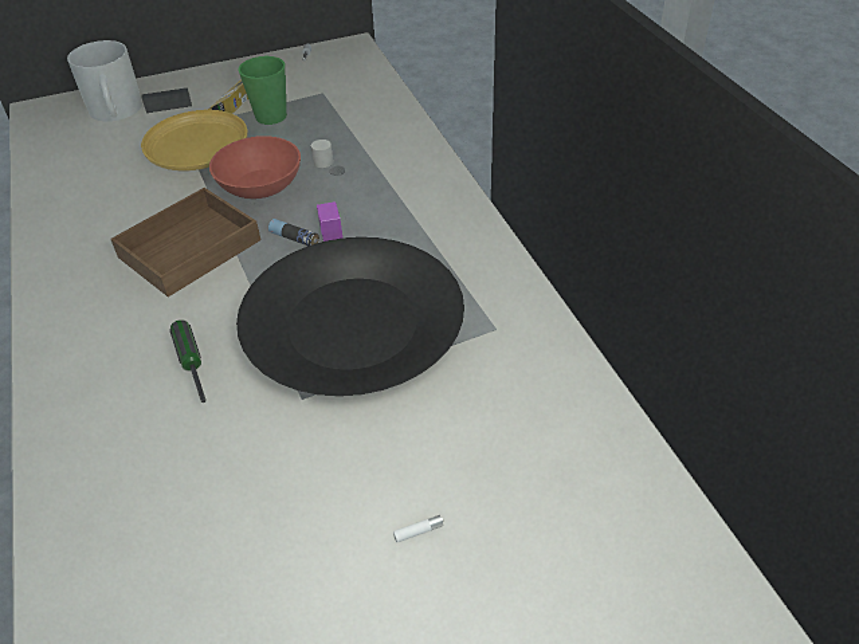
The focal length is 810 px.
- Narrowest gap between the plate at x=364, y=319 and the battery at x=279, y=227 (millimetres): 22 mm
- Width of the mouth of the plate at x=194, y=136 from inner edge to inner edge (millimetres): 144 mm
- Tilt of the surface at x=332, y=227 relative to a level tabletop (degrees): 89 degrees
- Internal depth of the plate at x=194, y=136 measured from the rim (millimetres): 13 mm
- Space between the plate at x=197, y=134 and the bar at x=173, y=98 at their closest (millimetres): 48 mm
